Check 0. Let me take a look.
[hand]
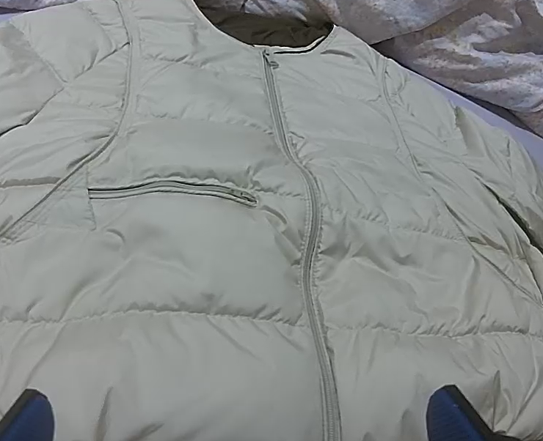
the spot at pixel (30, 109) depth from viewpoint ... 13.8 inches.
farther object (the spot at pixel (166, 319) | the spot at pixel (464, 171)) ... The spot at pixel (464, 171).
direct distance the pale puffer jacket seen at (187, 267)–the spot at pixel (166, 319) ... 1.5 inches.
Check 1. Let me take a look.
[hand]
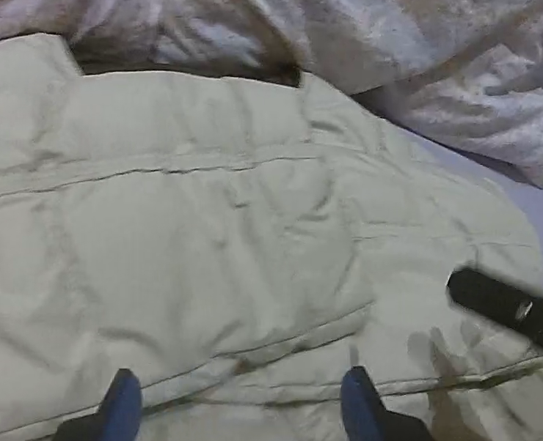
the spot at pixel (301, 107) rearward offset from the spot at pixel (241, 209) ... 3.0 inches.
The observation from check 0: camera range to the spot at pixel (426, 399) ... 11.1 inches.
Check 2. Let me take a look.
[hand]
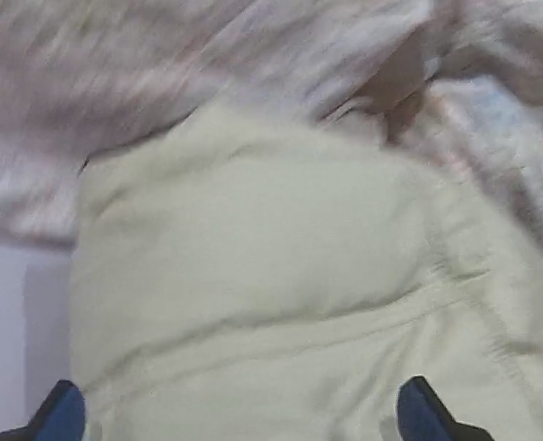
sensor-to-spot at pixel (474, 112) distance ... 12.7 inches.
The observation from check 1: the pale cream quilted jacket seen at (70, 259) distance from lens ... 7.5 inches.
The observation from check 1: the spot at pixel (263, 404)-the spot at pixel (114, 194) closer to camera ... The spot at pixel (263, 404).
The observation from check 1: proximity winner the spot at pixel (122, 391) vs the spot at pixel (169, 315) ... The spot at pixel (122, 391).
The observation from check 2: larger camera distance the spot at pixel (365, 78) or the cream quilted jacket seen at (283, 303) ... The spot at pixel (365, 78).
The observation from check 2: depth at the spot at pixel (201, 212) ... 6.7 inches.
